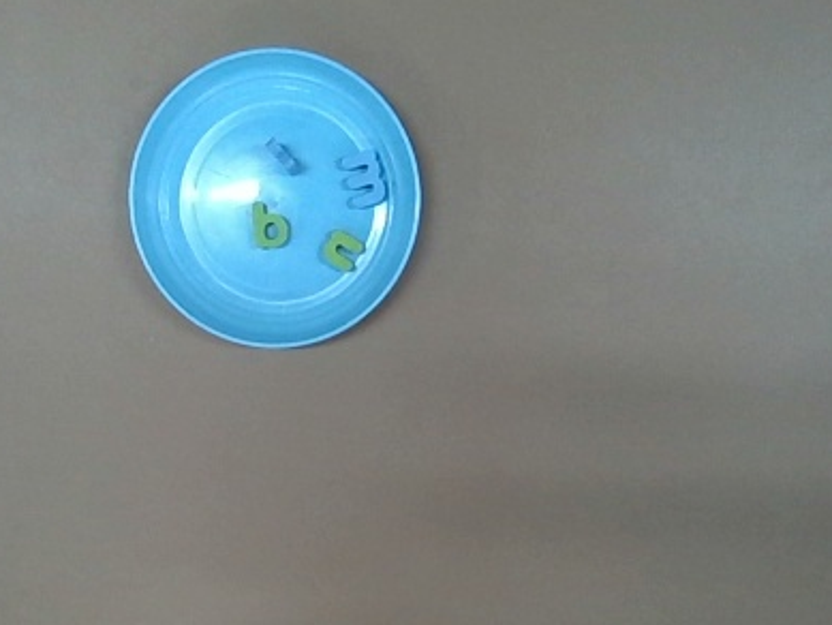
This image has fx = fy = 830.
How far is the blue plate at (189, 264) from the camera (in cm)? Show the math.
Actual span ≈ 20.0 cm
Edges: (275, 48), (275, 347)
Span in pixels = 347 - 48 = 299 px
Depth = focal length · actual span / span in pixels = 830 · 20.0 / 299 = 55.5 cm
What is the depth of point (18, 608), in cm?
65.2
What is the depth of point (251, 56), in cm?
55.0
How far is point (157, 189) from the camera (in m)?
0.575
